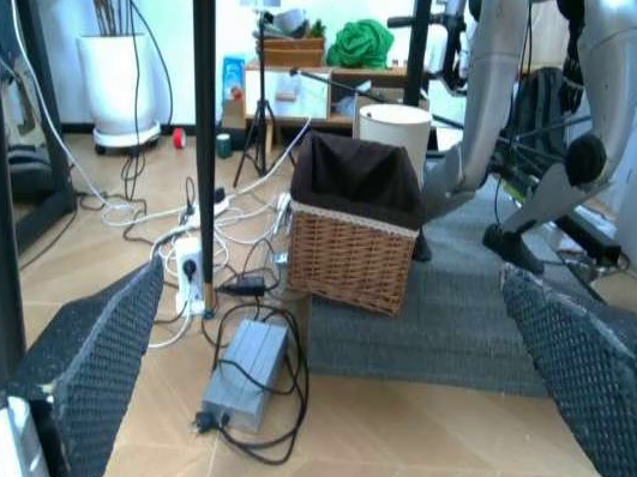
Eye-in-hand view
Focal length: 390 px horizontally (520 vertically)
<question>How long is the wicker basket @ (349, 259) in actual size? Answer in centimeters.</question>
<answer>29.6 centimeters</answer>
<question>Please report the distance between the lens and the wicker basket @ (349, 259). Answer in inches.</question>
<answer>37.5 inches</answer>
